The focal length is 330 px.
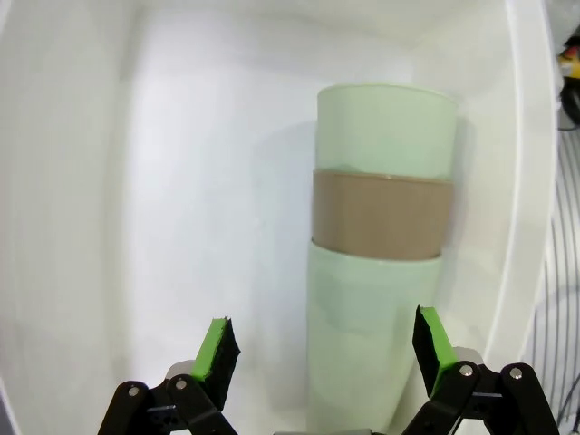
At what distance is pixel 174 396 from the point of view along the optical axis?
0.087 m

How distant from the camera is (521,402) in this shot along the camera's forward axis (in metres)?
0.067

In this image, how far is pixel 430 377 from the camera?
10.1 cm

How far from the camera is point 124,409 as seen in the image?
7.8cm

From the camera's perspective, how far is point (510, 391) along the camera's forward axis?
0.239 feet
